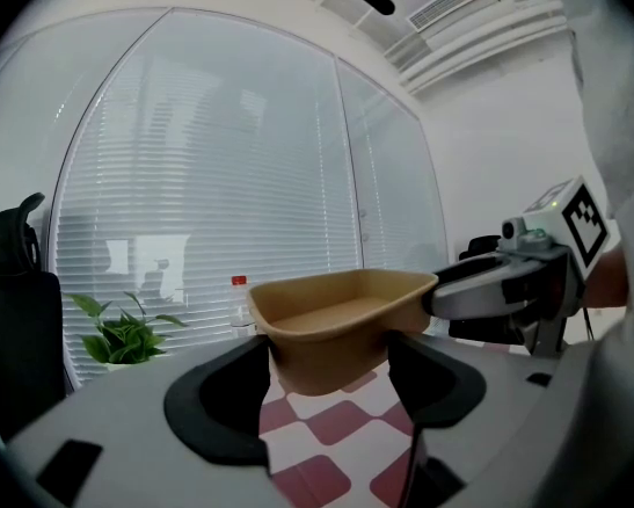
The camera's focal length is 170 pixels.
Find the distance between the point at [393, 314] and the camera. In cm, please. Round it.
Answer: roughly 9 centimeters
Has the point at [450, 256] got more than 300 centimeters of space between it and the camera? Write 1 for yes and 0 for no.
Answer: 0
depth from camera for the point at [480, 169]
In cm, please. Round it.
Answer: roughly 112 centimeters
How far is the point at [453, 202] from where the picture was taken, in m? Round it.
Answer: roughly 1.33 meters
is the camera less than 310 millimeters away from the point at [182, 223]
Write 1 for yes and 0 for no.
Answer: 0
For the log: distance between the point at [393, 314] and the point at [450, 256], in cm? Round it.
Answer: roughly 169 centimeters
